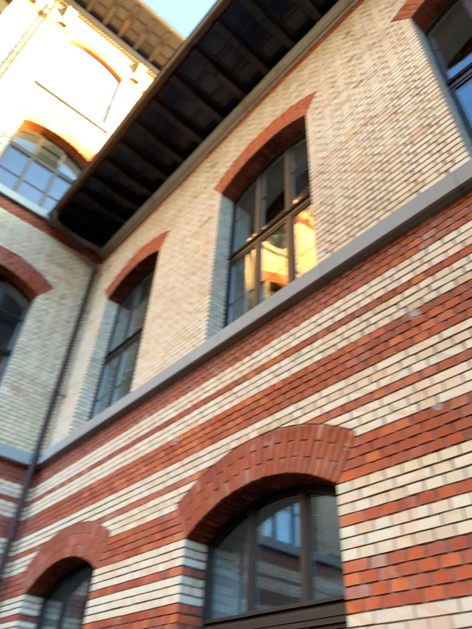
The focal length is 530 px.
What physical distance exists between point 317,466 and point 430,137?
2.88 meters

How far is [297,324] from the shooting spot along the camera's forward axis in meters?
4.69

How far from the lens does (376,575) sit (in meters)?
2.98

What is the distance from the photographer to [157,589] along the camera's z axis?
4.36m

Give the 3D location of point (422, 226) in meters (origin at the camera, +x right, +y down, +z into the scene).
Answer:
(1.44, -0.63, 4.03)

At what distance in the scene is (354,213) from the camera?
4.79m

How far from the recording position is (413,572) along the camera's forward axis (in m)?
2.83

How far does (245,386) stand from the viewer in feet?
15.8

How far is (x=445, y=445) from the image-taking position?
3045mm

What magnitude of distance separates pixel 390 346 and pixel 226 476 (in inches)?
70.5

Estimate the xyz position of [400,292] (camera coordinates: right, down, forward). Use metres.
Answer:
(1.23, -0.12, 3.90)

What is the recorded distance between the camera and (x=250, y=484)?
167 inches

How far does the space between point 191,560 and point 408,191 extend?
364 cm

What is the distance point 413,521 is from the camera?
9.73 feet

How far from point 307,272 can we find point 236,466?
1849mm

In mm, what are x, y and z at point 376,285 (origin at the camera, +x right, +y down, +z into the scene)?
(1113, -183, 4141)
